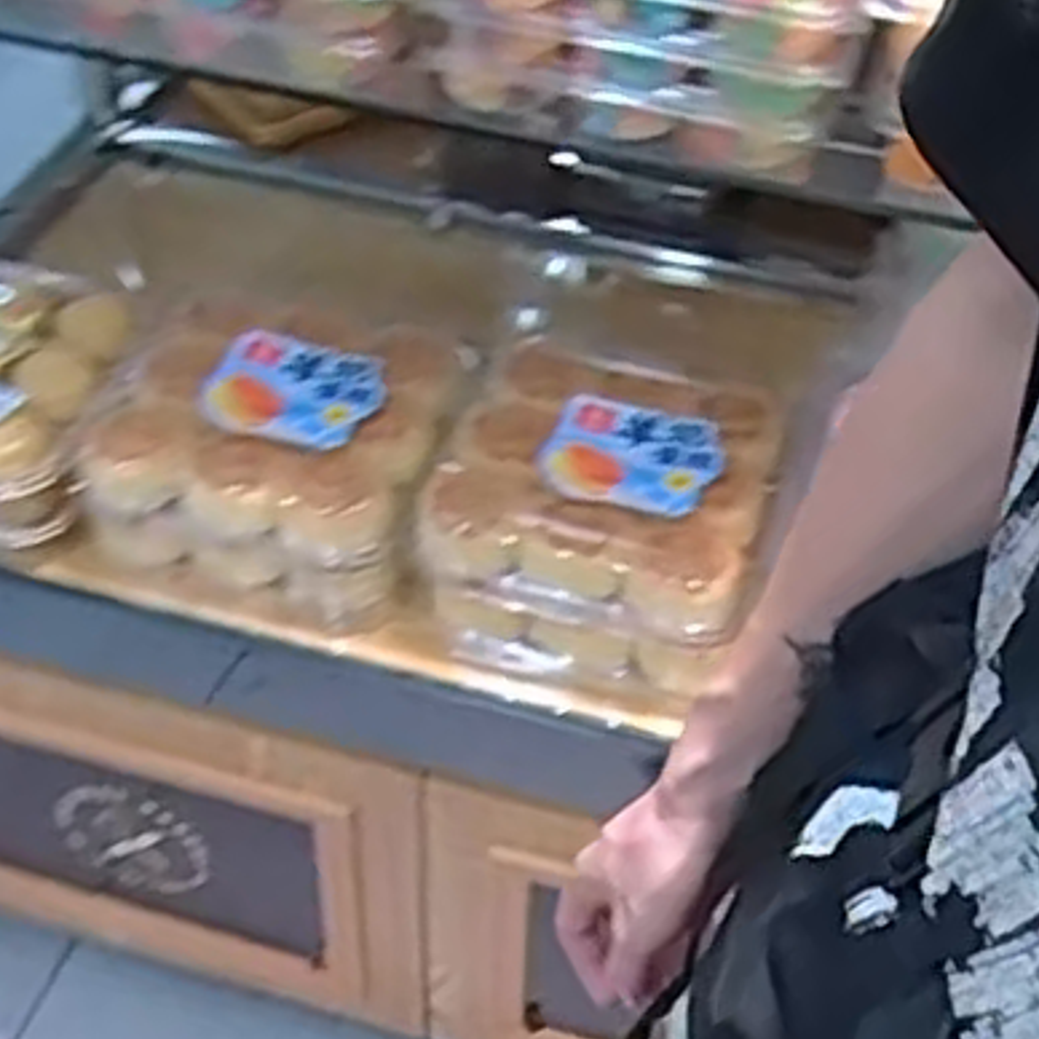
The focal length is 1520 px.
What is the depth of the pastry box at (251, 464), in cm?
101.2
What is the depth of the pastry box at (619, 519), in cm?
100.1
